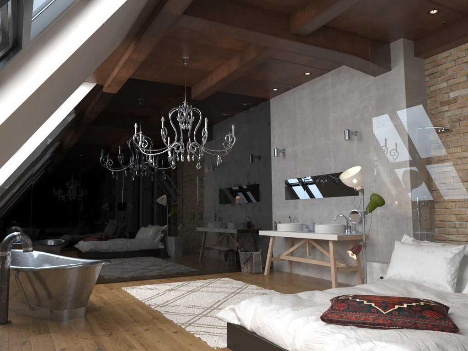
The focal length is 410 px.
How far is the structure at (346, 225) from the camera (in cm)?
603.5
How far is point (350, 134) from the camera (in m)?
5.94
